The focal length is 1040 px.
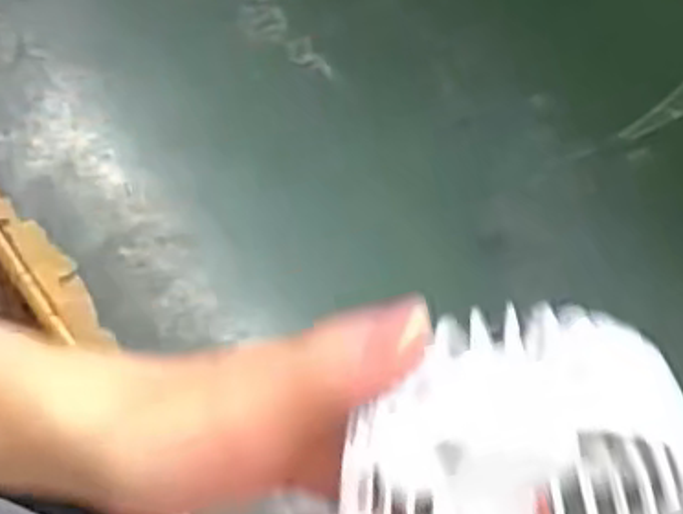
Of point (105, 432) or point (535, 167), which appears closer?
point (105, 432)

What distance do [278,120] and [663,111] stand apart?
208 millimetres

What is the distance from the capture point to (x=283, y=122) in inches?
22.06

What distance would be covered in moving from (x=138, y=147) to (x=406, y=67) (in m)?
0.153

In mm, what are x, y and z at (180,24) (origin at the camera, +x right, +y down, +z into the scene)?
(-92, -133, 584)

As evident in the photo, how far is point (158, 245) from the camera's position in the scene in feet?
1.763

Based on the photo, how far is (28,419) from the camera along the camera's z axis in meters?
0.305

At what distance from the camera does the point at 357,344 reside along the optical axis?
9.92 inches

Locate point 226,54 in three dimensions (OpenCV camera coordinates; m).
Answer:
(-0.064, -0.114, 0.574)

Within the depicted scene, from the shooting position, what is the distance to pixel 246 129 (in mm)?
559

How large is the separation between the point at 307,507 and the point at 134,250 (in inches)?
6.35

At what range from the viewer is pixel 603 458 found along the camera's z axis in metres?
0.288

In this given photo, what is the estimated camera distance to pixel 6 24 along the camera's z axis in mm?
591

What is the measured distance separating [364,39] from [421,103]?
5.6cm

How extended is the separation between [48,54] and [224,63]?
0.101 m

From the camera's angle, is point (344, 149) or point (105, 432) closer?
point (105, 432)

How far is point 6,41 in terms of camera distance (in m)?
0.584

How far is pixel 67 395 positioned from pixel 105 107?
0.293 meters

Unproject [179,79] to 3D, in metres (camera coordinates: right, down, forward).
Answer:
(-0.090, -0.098, 0.569)

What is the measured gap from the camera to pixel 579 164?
544mm
